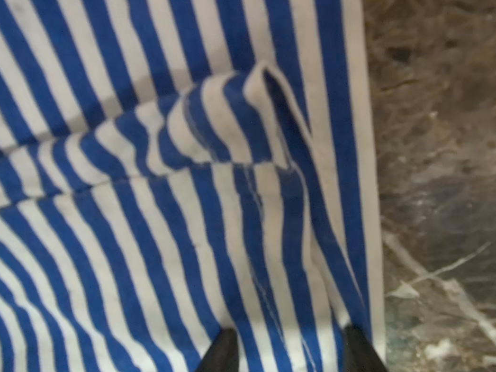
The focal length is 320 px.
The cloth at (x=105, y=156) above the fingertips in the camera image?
yes

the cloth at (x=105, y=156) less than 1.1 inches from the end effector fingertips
no

